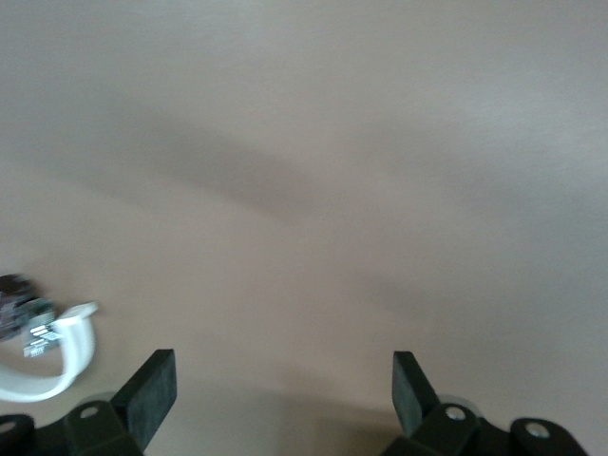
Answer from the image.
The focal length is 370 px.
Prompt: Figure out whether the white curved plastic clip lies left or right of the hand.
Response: left

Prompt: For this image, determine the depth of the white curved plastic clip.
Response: about 39.1 centimetres

